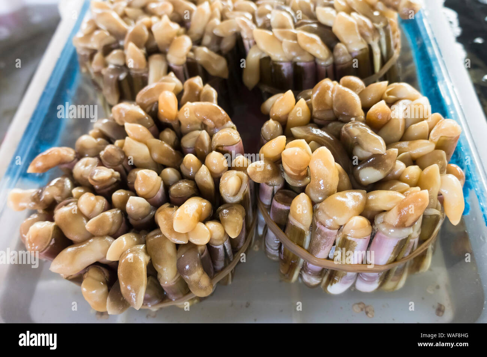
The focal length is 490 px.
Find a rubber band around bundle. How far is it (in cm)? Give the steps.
Position in the image: (340, 265)
Endpoints: (267, 228), (423, 251)
Span in pixels = √((423 - 267)² + (251 - 228)²) = 158 px
True span ≈ 7.8 cm
Distance from the camera = focal length · true span / span in pixels = 490 · 7.8 / 158 = 24.2 cm
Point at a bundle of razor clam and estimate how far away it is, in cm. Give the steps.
Position in the image: (144, 203)
Endpoints: (50, 269), (238, 133)
Span in pixels = √((238 - 50)² + (269 - 133)²) = 232 px
True span ≈ 11.3 cm
Distance from the camera = focal length · true span / span in pixels = 490 · 11.3 / 232 = 23.9 cm
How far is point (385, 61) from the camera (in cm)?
31.7
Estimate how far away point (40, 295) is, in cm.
28.4
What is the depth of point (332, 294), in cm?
27.3
